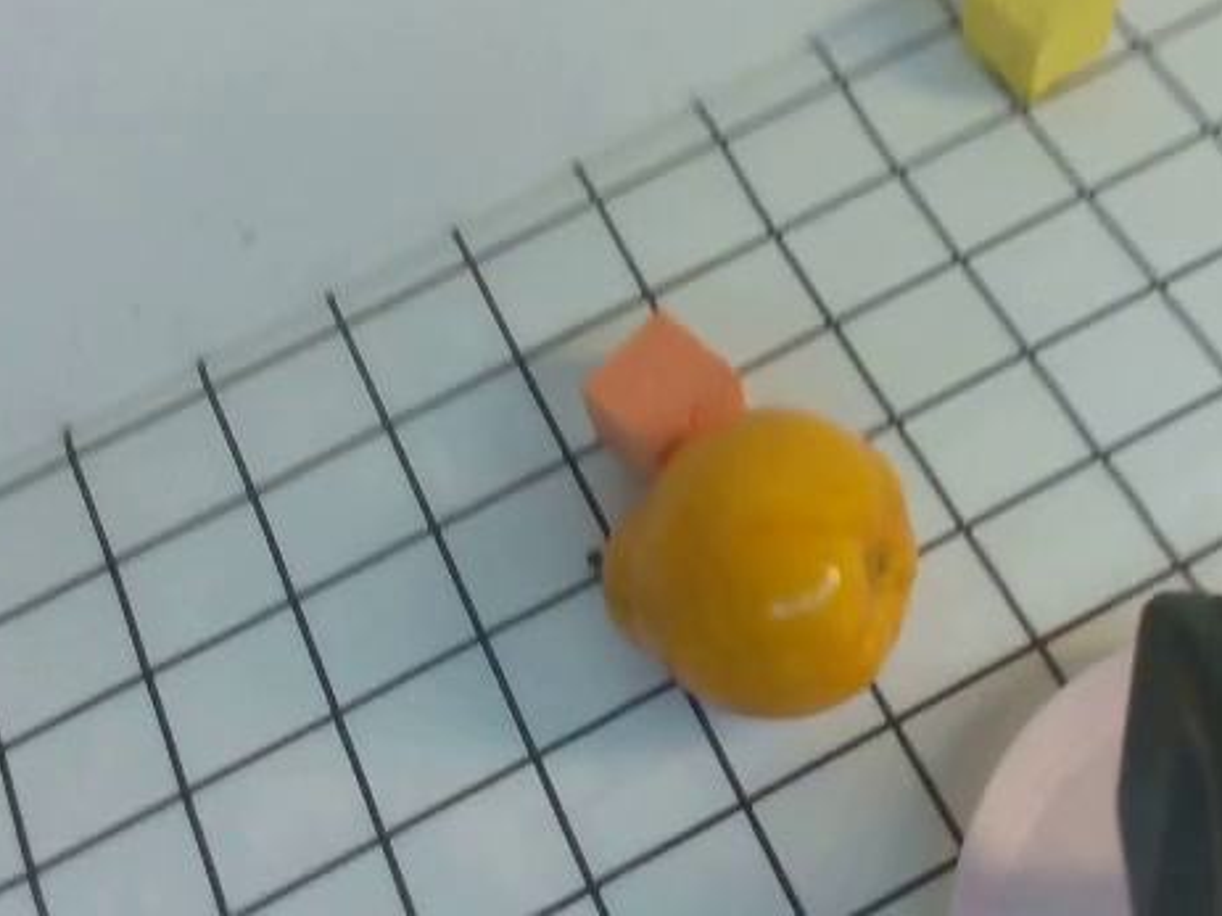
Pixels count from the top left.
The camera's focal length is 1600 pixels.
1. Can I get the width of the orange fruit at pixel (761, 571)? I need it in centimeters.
Approx. 7.4 cm
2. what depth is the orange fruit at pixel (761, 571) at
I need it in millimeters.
Approx. 402 mm
